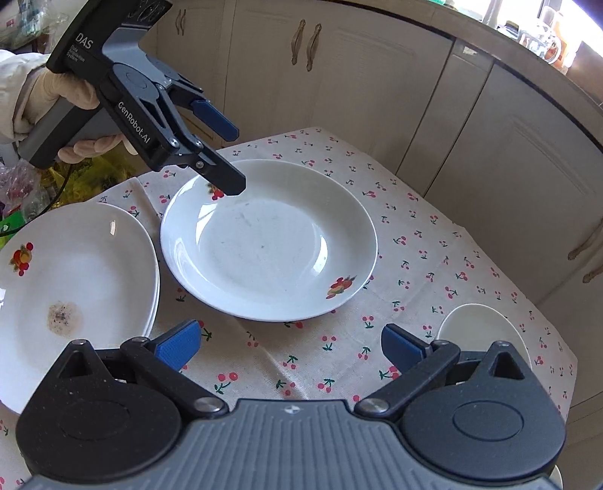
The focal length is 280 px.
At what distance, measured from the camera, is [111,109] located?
0.387ft

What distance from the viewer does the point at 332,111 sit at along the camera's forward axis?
2.149ft

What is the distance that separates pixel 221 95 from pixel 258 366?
3.622ft

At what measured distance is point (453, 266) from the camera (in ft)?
0.912

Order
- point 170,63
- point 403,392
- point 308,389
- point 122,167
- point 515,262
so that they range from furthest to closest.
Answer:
point 170,63
point 122,167
point 515,262
point 308,389
point 403,392

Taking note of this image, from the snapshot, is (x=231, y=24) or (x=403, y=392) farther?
(x=231, y=24)

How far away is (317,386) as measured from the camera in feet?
0.588

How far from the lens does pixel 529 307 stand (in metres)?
0.259

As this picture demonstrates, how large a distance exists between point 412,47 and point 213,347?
0.623 m

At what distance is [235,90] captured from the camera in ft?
2.915

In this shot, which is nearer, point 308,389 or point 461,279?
point 308,389

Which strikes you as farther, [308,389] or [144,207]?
[144,207]

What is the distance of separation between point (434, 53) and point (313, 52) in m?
0.330

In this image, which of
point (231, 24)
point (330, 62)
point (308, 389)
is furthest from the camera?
point (231, 24)

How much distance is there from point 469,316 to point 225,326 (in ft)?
0.610

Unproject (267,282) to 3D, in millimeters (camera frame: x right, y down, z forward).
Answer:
(-20, 19, 228)

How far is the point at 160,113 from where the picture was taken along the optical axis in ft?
0.434

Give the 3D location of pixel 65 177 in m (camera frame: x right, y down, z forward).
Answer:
(-0.921, -0.329, 0.826)

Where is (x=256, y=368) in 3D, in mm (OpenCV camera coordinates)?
(-24, 75, 181)

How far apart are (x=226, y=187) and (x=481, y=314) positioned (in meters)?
0.214

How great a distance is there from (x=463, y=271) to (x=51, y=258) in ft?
1.387

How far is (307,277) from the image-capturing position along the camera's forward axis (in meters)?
0.238

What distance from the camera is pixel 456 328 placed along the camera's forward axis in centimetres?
18.5
